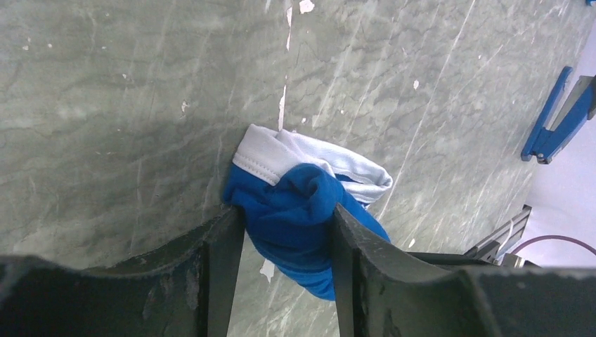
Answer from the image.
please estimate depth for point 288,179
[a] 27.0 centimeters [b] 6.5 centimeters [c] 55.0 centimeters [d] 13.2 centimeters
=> d
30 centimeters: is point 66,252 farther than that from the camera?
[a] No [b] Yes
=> a
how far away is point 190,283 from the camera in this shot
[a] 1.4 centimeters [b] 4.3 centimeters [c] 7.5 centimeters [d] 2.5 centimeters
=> c
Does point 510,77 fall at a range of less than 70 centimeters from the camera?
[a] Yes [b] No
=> a
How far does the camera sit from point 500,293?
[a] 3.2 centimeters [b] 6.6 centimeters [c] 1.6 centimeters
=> a
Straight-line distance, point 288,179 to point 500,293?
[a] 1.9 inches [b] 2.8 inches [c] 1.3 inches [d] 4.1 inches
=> d
